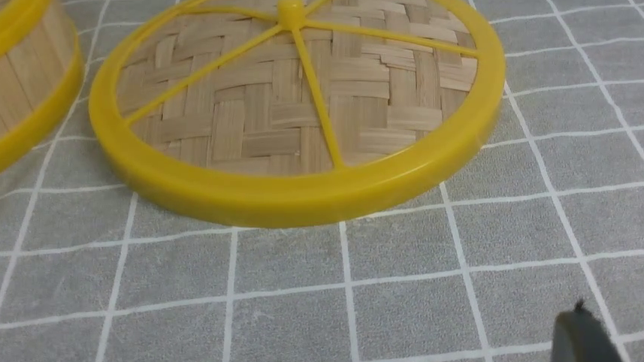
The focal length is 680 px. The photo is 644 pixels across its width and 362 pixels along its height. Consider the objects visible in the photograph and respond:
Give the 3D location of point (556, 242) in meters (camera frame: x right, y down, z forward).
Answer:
(0.100, 0.026, 0.285)

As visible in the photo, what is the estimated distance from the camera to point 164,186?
1.035 ft

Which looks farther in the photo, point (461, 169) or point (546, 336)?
point (461, 169)

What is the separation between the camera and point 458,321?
0.261 m

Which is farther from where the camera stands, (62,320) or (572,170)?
(572,170)

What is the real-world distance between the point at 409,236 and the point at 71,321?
0.144 metres

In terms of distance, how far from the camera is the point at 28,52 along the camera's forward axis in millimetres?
361

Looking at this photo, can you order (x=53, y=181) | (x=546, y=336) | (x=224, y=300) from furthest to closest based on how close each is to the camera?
(x=53, y=181)
(x=224, y=300)
(x=546, y=336)

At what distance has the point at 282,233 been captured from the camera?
1.009 ft

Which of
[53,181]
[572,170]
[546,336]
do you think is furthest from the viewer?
[53,181]

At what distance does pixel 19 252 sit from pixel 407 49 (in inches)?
8.38

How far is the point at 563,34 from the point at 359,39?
13.3 centimetres

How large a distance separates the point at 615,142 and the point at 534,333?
0.408 feet

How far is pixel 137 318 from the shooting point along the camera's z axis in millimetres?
282

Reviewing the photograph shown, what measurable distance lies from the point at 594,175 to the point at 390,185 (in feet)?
0.318

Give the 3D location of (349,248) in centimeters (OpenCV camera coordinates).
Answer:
(1.2, 2.9, 29.6)

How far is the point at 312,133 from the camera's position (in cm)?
32.0

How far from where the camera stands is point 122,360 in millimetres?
266

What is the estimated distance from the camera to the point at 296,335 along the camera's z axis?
26.4cm

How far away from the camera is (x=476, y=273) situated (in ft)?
0.911

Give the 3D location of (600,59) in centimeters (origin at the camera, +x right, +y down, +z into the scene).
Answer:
(15.7, -6.9, 38.0)

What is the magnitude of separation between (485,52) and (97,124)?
0.206 m

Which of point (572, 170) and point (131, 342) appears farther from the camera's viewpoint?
point (572, 170)
